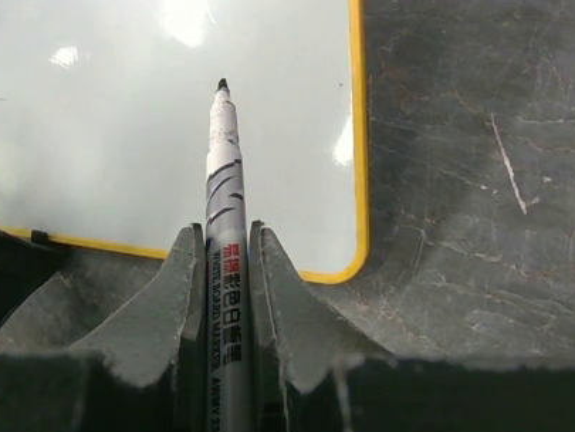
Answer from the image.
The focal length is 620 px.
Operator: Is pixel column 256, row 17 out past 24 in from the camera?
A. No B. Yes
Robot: A
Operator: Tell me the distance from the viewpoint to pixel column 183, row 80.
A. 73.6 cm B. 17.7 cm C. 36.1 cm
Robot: C
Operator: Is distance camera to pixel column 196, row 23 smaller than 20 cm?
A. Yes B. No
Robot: B
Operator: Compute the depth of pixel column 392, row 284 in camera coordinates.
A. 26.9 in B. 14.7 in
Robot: B
